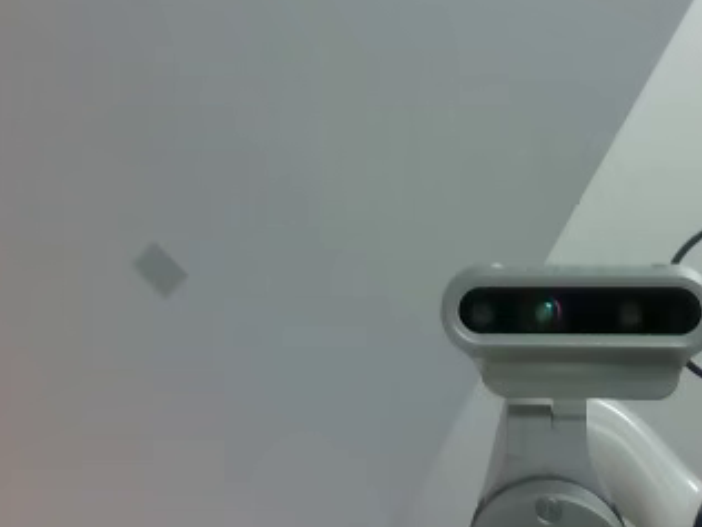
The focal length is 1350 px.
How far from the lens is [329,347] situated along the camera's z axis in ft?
2.68

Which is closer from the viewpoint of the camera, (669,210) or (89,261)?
(89,261)

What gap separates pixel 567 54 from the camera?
814mm

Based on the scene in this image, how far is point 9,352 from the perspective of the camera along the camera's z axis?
81.9 cm

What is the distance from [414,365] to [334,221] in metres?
0.10

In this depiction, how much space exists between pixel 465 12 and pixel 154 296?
25.6cm

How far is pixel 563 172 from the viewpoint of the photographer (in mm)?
818

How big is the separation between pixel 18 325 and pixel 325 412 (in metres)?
0.19

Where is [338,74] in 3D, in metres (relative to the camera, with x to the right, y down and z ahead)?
(-0.007, -0.115, 0.817)

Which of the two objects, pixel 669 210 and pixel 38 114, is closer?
pixel 38 114

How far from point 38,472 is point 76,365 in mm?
66

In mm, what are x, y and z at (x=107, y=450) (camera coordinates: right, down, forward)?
(-145, 111, 817)

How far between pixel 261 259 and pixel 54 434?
6.33 inches

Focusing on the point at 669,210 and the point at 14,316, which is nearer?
the point at 14,316

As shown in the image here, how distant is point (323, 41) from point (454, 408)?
0.774ft

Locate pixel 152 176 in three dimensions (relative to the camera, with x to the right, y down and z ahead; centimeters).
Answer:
(-12.1, -5.3, 81.9)

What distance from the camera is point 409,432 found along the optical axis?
816 mm

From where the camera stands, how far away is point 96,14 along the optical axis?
2.705 feet

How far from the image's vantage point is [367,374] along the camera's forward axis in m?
0.82

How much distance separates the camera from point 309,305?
816 mm

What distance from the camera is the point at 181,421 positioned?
2.679 feet
